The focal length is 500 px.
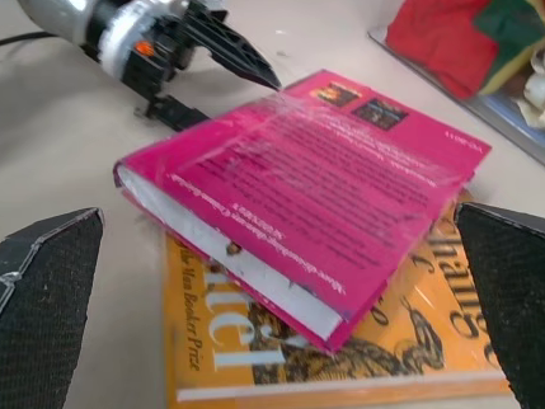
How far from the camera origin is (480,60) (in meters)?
0.48

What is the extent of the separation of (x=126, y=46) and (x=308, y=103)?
5.63 inches

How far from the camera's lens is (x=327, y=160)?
0.34 m

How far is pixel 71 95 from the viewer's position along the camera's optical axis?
386 mm

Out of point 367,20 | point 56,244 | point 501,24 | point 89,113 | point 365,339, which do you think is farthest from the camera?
point 367,20

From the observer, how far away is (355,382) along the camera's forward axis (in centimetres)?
26.7

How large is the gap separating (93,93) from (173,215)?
175mm

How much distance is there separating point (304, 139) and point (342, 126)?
0.128ft

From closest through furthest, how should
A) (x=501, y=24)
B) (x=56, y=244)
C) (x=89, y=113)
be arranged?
(x=56, y=244), (x=89, y=113), (x=501, y=24)

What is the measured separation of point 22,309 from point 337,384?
0.22 metres

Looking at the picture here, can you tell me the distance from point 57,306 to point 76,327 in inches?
0.40

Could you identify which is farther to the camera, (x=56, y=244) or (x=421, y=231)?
(x=421, y=231)

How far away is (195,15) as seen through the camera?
34.3 centimetres

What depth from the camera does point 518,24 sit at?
0.45 m

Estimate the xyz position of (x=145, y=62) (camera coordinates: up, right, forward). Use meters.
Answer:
(0.099, -0.089, 0.338)

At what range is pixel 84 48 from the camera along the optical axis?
35.9cm

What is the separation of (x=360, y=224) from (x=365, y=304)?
0.05 m

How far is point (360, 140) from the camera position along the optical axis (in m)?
0.36

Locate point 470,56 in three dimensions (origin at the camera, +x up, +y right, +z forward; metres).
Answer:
(0.144, 0.191, 0.491)

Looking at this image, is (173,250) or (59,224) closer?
(59,224)

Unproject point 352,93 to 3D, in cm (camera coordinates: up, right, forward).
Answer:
(9.2, 6.5, 41.5)

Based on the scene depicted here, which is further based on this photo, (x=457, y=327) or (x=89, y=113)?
(x=89, y=113)

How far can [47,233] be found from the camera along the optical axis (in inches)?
3.09
